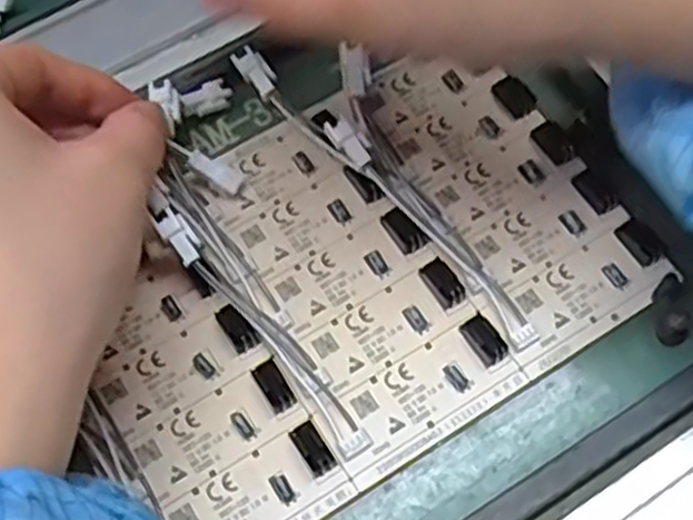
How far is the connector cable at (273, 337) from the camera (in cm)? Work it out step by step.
Edges: (163, 211), (361, 448)
Real size ~ 10.0 cm
Size in pixels = sqrt((361 - 163)**2 + (448 - 211)**2) = 309 px
Focal length ~ 830 px
Depth = focal length * real size / size in pixels = 830 * 10.0 / 309 = 26.9 cm
